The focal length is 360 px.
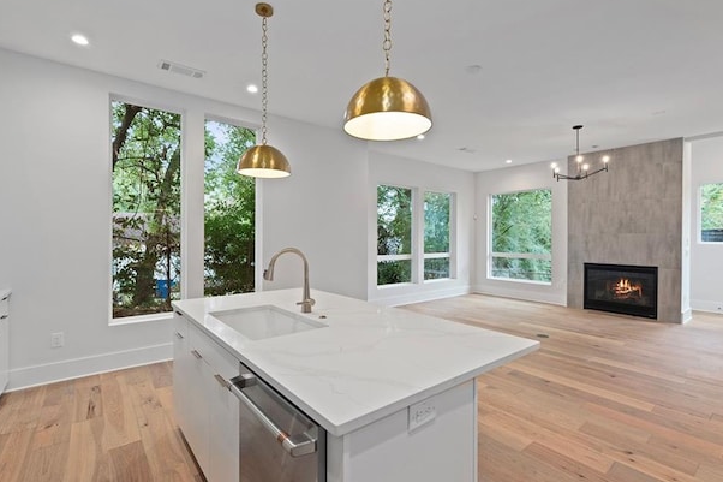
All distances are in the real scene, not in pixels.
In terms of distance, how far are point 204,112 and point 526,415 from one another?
420 cm

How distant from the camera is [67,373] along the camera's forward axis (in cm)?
318

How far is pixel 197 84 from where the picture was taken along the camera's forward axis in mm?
3562

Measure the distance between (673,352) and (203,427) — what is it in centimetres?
484

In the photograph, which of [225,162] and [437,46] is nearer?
[437,46]

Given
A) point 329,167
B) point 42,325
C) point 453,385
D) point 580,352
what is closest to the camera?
point 453,385

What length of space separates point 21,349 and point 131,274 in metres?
1.01

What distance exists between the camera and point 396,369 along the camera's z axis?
117cm

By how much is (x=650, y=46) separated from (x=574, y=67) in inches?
20.8

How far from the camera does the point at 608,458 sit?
2.13 metres

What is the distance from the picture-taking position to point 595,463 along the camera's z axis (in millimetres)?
2087

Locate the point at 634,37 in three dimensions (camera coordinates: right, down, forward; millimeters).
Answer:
(2069, -1539, 2708)

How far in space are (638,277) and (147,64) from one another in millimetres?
7257

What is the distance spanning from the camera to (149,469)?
1990 mm

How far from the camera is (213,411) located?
1.60 m

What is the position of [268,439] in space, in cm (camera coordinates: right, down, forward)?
(-29, 62, 113)

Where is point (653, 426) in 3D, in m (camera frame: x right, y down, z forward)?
(2.02, 1.28, 2.50)

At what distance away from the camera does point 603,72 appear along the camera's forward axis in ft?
10.7

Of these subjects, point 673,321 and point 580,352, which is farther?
point 673,321

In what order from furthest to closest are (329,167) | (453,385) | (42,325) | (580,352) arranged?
1. (329,167)
2. (580,352)
3. (42,325)
4. (453,385)

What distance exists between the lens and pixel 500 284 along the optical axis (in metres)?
7.83

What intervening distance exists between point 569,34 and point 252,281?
3.97m

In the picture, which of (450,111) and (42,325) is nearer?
(42,325)
